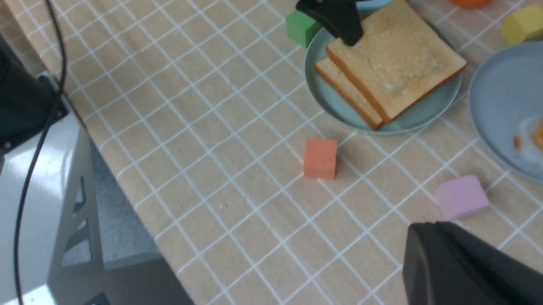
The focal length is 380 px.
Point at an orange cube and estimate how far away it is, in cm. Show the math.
Location: (321, 147)
Opposite edges: (318, 177), (322, 139)
Span in pixels = √((322 - 318)² + (177 - 139)²) = 38 px
Actual span ≈ 4.3 cm
Distance = focal length · actual span / span in pixels = 380 · 4.3 / 38 = 43.0 cm
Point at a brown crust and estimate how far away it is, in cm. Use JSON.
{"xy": [374, 125], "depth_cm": 44.7}
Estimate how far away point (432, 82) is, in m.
0.434
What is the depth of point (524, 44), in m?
0.463
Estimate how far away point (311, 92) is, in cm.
46.5
